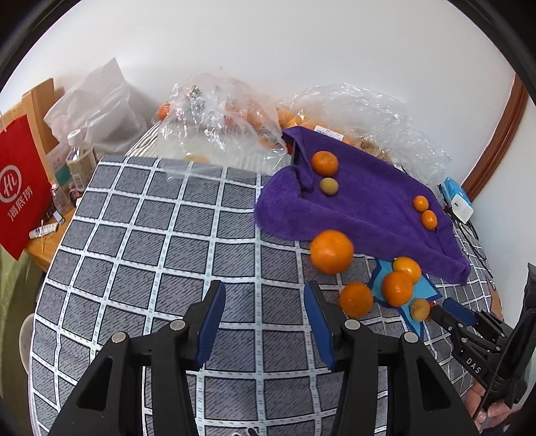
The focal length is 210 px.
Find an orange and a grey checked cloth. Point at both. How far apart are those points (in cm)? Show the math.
Orange: at (332, 249), depth: about 17.5 cm
Grey checked cloth: at (146, 242), depth: about 16.6 cm
Offset in the image plane: about 16.8 cm
Depth offset = 17.5 - 16.6 = 0.9 cm
Total distance = sqrt(offset in the image plane^2 + depth offset^2) = sqrt(16.8^2 + 0.9^2) = 16.8 cm
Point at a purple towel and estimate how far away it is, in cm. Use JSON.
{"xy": [371, 208], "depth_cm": 27.4}
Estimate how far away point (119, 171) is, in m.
0.192
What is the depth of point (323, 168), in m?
0.275
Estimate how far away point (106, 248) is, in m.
0.148
